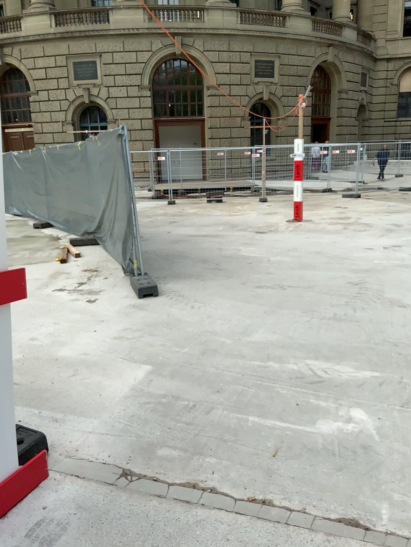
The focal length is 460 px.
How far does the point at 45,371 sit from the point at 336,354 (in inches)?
93.2

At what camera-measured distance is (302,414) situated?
2.93 metres

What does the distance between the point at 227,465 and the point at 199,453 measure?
193 millimetres

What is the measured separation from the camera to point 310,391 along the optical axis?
3.22 metres

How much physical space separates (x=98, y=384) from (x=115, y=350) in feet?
2.02

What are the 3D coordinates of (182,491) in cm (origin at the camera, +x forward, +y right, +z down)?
(225, -12, 108)

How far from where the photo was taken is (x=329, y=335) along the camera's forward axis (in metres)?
4.21

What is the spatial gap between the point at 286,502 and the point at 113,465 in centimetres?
93

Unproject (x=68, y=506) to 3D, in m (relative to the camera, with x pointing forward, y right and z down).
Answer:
(2.13, -0.65, 1.10)

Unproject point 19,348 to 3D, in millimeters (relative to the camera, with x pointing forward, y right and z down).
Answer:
(4027, -1654, 677)

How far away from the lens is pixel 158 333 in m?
4.33

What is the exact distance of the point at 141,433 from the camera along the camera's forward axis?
2.77m

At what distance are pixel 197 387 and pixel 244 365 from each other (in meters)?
0.50

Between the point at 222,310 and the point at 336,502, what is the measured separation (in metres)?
2.87

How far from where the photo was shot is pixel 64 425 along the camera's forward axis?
288cm

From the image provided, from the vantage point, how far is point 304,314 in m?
4.77

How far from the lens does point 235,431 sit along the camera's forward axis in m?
2.77

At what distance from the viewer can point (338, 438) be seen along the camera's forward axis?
2.68 metres
